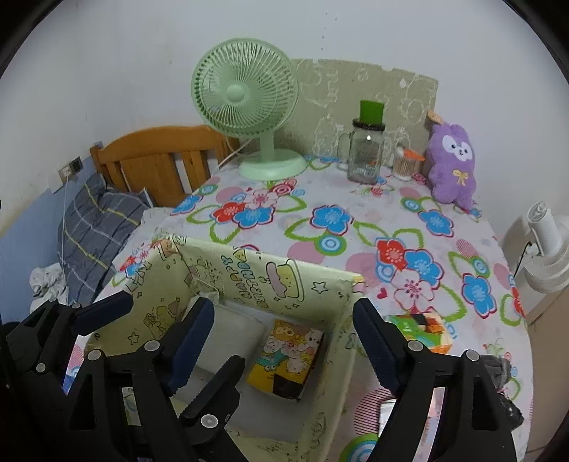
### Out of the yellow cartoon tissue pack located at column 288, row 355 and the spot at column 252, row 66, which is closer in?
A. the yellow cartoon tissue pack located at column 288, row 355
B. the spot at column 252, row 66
A

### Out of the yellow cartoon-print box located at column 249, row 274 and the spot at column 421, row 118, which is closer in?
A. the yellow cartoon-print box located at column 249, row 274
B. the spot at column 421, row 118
A

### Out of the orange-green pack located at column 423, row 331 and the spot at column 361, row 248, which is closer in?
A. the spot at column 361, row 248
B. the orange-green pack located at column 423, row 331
B

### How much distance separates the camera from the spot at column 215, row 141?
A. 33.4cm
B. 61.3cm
B

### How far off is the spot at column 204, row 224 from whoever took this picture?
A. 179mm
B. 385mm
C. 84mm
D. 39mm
B

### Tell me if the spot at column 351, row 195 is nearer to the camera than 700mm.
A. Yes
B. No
A

